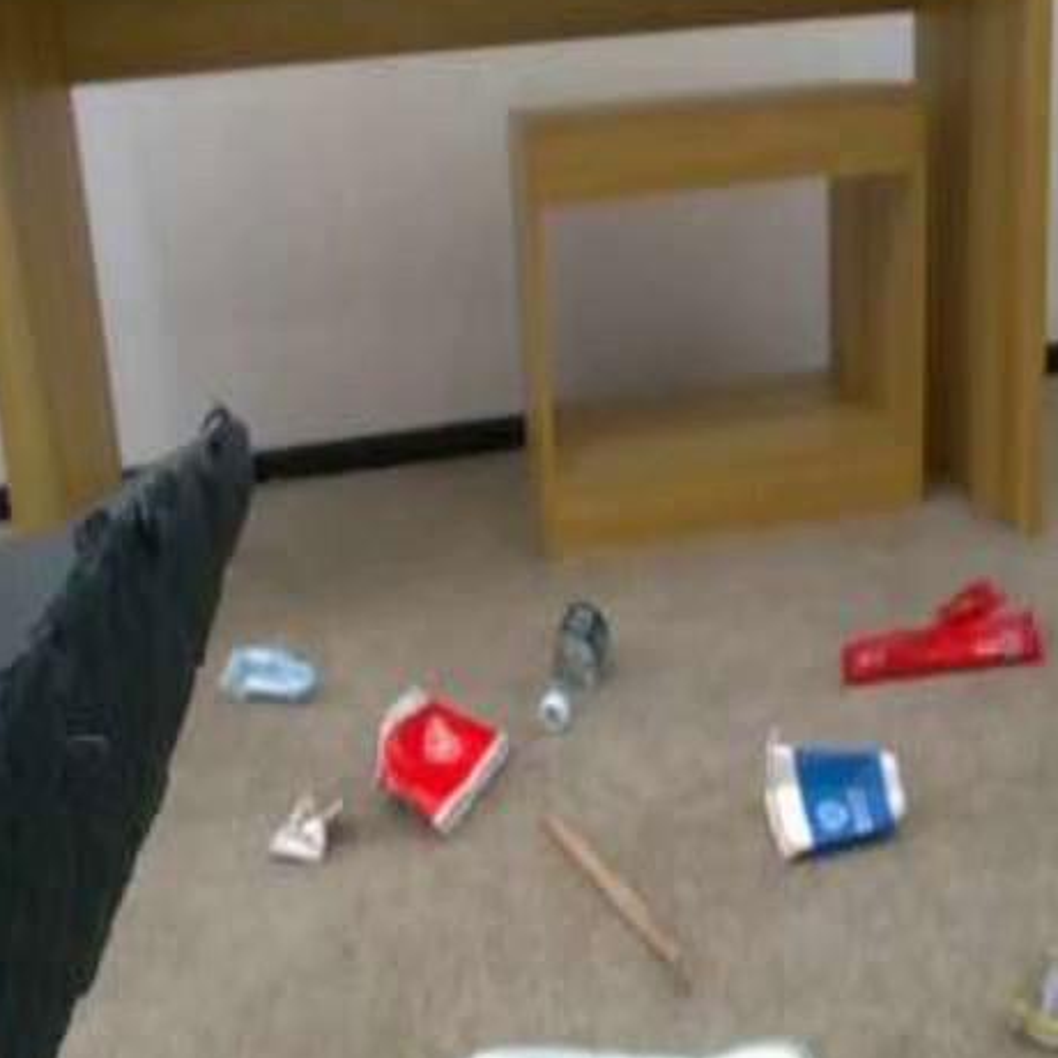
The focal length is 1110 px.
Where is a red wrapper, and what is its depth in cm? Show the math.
Location: (447, 755)
Opposite edges: (401, 798), (463, 713)
Size in pixels = sqrt((463 - 401)^2 + (798 - 713)^2) = 105 px
True size: about 11.1 cm
Depth = focal length * true size / size in pixels = 1110 * 11.1 / 105 = 117.3 cm
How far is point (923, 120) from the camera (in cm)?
157.7
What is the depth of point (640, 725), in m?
1.206
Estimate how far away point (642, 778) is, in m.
1.122
